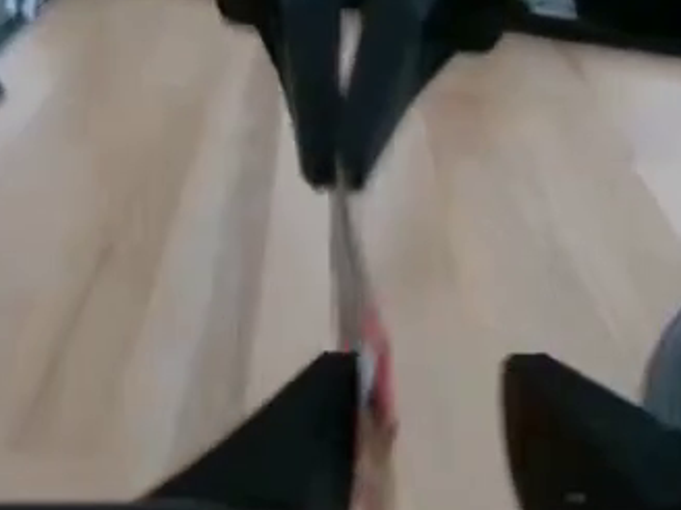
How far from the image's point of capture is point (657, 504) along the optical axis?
0.06 m

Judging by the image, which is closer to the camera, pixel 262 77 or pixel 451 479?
pixel 451 479

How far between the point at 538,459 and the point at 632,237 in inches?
12.65

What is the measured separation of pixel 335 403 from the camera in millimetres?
84

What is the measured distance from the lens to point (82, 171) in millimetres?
352

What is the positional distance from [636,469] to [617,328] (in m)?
0.27

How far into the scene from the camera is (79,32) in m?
0.48

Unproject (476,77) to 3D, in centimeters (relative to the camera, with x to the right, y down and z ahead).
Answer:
(10.4, -13.5, 51.1)

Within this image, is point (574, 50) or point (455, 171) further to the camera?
point (574, 50)

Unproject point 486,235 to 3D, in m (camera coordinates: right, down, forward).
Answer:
(0.078, -0.010, 0.359)

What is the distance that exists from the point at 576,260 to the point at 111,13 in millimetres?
379

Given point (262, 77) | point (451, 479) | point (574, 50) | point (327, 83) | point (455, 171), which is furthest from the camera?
point (574, 50)

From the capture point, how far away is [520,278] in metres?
0.33

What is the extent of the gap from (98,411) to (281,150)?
0.649ft

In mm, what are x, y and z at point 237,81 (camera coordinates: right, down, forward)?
(-67, -114, 451)

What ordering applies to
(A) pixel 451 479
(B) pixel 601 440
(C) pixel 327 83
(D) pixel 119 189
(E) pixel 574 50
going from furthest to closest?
(E) pixel 574 50 > (D) pixel 119 189 > (A) pixel 451 479 > (C) pixel 327 83 > (B) pixel 601 440

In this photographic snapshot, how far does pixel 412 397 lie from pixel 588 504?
19.5 centimetres

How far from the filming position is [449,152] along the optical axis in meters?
0.42

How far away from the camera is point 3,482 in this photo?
21.9 cm

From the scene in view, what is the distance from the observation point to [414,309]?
1.007ft

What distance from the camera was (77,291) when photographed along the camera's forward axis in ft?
0.94

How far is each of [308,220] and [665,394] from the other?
0.18 meters
